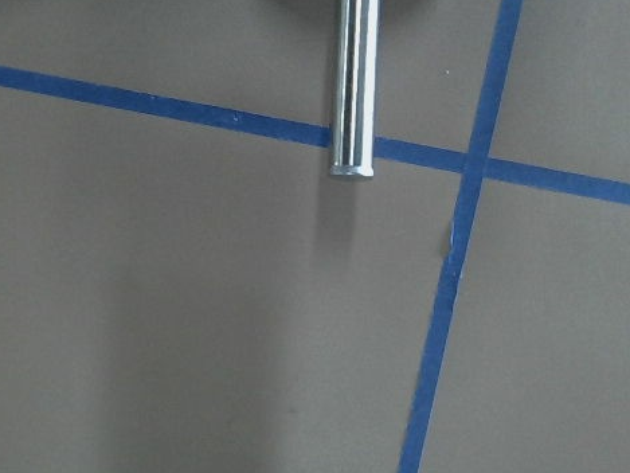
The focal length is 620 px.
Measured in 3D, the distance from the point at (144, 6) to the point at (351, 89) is 4.8 inches.
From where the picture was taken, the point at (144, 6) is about 11.8 inches away.
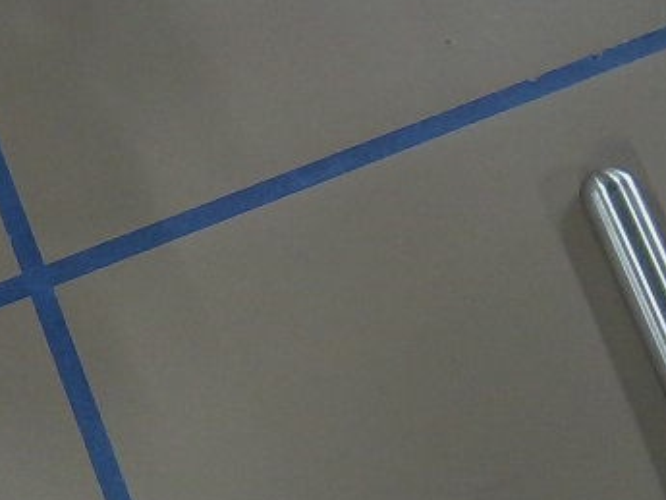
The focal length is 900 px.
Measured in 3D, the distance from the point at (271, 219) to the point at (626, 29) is 7.3 inches.
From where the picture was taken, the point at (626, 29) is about 16.3 inches away.
